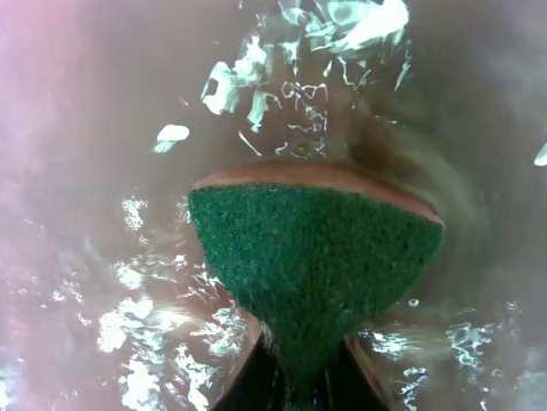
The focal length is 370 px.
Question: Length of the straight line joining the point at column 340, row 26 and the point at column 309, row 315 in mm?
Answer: 66 mm.

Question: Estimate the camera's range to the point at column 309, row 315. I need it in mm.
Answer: 75 mm.

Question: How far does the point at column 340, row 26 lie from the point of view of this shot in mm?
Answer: 86 mm.

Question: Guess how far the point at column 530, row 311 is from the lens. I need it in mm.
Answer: 94 mm.

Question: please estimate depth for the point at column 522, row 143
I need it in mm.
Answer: 86 mm.

